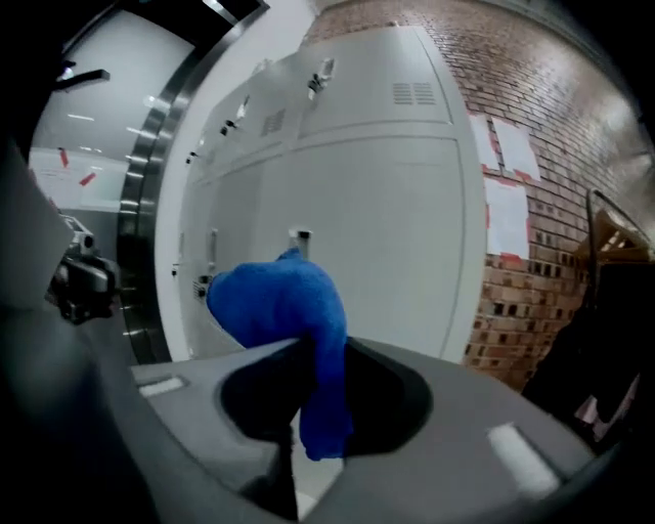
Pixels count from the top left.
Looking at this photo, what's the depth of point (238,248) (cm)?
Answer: ~31.1cm.
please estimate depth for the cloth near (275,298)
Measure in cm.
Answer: ~9.5cm.
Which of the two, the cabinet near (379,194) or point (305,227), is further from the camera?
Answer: Point (305,227).
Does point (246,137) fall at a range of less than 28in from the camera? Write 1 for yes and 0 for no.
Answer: 1
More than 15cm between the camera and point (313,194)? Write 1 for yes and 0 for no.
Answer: 1
